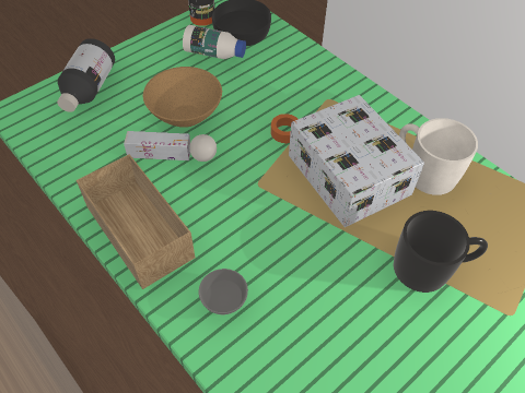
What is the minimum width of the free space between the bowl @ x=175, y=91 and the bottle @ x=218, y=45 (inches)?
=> 3 inches
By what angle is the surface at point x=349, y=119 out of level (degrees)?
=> 0 degrees
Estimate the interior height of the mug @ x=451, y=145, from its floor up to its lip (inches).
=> 3 inches
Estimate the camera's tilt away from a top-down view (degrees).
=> 37 degrees
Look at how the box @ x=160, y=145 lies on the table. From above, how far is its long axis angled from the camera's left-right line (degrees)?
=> 3 degrees
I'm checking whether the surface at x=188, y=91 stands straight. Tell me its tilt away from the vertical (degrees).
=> 40 degrees
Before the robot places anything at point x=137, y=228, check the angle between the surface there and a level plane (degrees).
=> 0 degrees
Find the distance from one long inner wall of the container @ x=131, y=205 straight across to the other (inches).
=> 3 inches
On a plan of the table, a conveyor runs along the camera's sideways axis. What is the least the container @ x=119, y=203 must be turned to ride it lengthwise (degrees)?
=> 53 degrees
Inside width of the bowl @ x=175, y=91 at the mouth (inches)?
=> 5 inches
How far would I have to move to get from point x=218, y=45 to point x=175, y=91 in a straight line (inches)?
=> 5 inches
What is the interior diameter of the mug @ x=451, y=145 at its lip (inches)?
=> 3 inches
